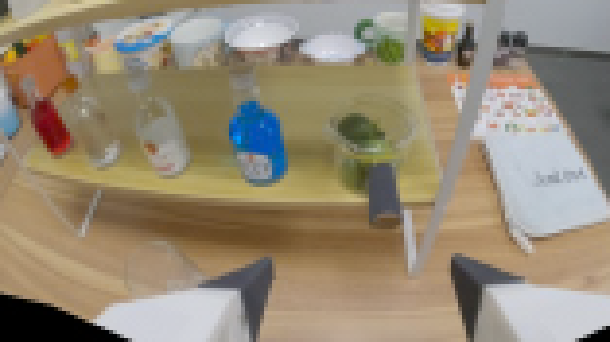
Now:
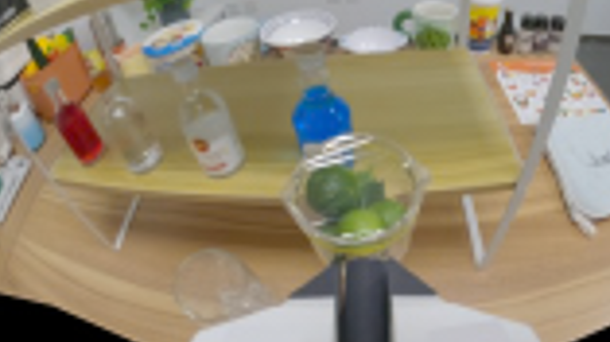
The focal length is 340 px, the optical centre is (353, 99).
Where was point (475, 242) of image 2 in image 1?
[409, 251]
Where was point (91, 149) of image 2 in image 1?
[60, 142]
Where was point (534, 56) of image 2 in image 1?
[493, 71]
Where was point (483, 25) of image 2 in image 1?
[442, 37]
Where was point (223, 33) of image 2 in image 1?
[190, 32]
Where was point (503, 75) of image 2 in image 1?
[458, 89]
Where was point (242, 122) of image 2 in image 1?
[193, 126]
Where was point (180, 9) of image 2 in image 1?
hidden
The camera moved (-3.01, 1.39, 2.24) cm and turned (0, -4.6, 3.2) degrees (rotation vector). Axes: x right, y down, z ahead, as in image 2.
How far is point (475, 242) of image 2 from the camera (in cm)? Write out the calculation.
Same point in image 1: (409, 251)
Lens distortion: too large to triangulate
Estimated depth ≈ 34.3 cm
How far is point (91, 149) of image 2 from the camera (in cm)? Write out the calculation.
Same point in image 1: (60, 142)
Lens distortion: too large to triangulate
Estimated depth ≈ 26.6 cm
